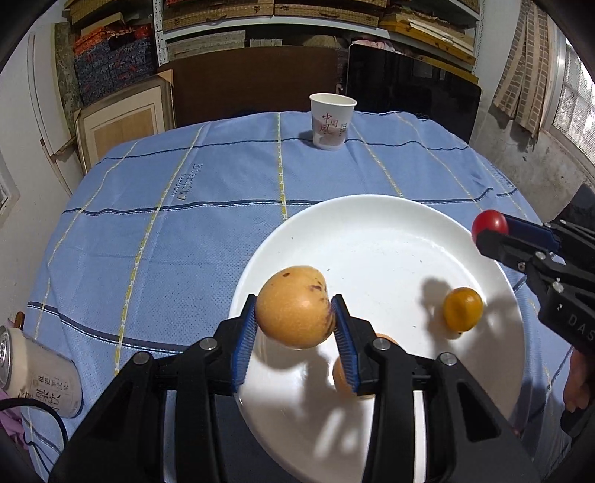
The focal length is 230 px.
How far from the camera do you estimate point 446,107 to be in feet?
3.31

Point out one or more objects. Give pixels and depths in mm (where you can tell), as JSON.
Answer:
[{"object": "white plate", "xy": [372, 230], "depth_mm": 211}, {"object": "blue tablecloth", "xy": [167, 230], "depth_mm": 226}, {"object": "paper cup", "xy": [332, 120], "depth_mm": 301}, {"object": "speckled yellow-orange fruit", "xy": [294, 307], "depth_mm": 92}, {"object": "can", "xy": [35, 372]}]

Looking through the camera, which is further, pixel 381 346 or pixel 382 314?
pixel 382 314

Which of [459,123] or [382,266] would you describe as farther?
[459,123]

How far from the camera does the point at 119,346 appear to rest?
0.465 ft

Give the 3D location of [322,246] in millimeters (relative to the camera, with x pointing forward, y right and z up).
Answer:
(196, 25, -1)

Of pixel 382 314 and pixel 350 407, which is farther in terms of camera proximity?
pixel 382 314

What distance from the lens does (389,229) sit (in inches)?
8.36

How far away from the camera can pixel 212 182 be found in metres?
0.28

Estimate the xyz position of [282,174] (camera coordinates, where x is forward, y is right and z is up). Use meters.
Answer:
(0.296, -0.015, 0.095)

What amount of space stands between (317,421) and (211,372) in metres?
0.10

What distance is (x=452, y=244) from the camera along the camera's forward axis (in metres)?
0.20

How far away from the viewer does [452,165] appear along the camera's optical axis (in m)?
0.35

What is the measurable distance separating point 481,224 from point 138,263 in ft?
0.97

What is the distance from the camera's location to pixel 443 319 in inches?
6.36

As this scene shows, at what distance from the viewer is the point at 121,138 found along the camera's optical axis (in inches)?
32.97

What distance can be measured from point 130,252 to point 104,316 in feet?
0.26

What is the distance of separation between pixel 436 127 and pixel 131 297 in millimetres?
709
